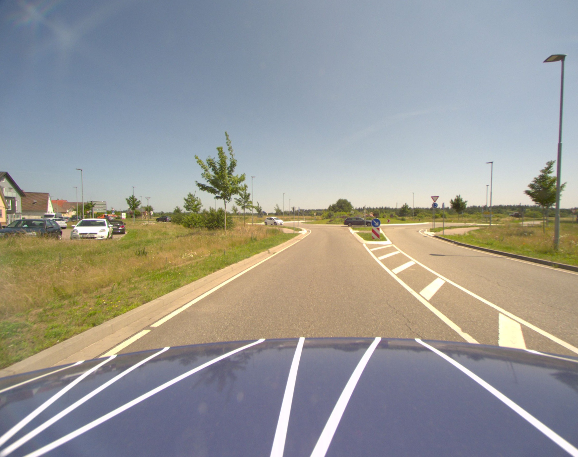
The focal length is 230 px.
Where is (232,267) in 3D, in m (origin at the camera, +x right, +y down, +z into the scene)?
(-1.89, 1.31, 7.77)

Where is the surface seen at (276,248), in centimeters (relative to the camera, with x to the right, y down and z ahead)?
(-66, 114, 1286)

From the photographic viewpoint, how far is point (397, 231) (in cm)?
2426

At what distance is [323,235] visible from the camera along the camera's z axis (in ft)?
70.4

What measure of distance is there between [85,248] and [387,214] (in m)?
46.4

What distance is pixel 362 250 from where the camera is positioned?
11.7 meters

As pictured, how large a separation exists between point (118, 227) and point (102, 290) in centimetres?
2141

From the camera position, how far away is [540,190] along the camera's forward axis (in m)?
15.3

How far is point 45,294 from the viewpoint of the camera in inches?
185

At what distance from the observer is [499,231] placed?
61.3ft

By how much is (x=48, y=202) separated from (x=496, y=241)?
294 feet

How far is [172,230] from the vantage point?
2511 cm

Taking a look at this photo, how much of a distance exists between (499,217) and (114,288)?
8591cm

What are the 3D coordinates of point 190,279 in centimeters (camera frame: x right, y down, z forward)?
(-262, 136, 625)

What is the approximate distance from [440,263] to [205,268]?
876cm

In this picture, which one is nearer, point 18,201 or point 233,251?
point 233,251

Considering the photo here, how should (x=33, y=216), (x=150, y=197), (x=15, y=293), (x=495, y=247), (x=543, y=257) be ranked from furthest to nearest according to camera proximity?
(x=33, y=216) > (x=150, y=197) > (x=495, y=247) > (x=543, y=257) > (x=15, y=293)

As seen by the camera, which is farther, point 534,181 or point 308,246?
point 534,181

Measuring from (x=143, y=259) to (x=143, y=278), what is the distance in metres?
2.64

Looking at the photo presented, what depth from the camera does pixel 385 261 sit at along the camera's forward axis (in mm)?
8721

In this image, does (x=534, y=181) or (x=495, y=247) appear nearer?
(x=495, y=247)

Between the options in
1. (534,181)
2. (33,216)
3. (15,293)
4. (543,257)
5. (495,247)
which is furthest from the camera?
(33,216)

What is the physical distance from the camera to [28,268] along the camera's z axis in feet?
21.3
